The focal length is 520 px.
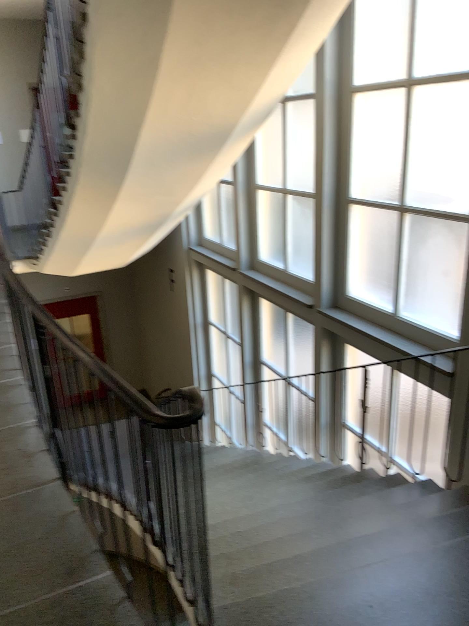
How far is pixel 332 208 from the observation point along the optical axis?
175 inches

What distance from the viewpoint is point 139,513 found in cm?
201

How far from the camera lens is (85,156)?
430 centimetres

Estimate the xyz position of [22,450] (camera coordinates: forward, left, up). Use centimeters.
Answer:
(280, 114, -77)

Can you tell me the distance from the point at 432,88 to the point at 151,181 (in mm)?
2512

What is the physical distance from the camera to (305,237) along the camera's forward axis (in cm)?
461

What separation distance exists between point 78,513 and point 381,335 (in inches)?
105

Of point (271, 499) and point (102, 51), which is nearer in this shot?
point (102, 51)

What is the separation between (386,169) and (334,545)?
273cm

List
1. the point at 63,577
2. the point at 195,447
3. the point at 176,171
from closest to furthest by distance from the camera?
the point at 195,447 < the point at 63,577 < the point at 176,171

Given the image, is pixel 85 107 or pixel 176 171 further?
pixel 176 171

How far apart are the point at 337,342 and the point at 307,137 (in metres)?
1.84

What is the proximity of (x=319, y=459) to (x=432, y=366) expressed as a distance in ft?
5.18

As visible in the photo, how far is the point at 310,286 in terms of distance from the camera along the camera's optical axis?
15.6 ft

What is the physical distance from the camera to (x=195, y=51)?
3.13 metres

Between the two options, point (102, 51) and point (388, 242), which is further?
point (388, 242)

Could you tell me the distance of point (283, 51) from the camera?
11.0ft

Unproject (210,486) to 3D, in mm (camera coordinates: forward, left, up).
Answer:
(4090, 184, -1416)

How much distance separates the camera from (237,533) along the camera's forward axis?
283 centimetres

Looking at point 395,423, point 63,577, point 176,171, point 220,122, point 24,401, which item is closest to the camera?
point 63,577

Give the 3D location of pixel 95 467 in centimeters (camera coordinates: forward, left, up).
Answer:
(224, 59, -69)

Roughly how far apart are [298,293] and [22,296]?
8.70ft

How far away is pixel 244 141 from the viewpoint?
14.9 feet
